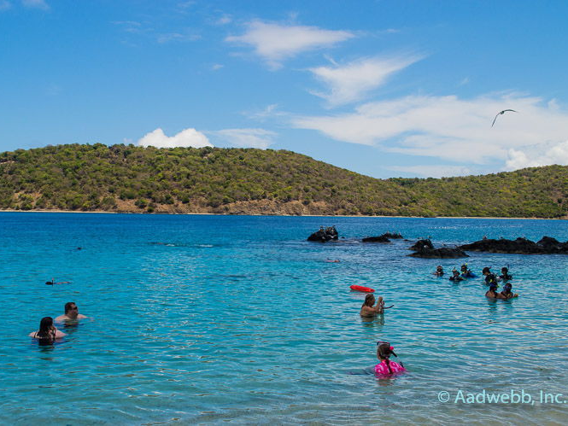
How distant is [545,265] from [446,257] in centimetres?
844

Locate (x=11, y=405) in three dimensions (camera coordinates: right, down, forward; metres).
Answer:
(-5.64, 4.00, 9.35)

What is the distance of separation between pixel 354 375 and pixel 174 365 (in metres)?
4.62

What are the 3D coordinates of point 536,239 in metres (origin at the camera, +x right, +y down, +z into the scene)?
(43.01, 4.54, 79.68)

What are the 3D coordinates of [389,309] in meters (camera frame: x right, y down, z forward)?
(4.54, 4.18, 20.04)

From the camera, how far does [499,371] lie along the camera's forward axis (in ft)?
38.9

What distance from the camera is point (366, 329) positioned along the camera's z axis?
16127 millimetres

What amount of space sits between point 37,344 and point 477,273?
29.9 meters

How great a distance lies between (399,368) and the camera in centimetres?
1168

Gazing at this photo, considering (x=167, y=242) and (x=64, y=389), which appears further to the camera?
(x=167, y=242)

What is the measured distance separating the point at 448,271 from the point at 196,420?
1159 inches

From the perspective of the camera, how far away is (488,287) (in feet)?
88.6

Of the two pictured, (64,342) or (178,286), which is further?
(178,286)

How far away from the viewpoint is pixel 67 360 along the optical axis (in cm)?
1231

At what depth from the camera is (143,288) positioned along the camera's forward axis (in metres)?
24.9

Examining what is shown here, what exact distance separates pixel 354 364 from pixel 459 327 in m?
6.37

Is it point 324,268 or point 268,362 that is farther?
point 324,268

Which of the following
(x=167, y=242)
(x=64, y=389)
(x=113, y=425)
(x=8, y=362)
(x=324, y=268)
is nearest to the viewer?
(x=113, y=425)

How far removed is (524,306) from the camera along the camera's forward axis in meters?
21.4

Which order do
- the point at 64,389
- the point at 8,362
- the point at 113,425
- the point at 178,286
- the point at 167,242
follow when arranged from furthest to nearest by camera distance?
the point at 167,242, the point at 178,286, the point at 8,362, the point at 64,389, the point at 113,425

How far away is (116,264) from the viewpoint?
118 feet

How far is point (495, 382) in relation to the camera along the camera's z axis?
11.0m

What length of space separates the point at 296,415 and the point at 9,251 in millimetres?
43741
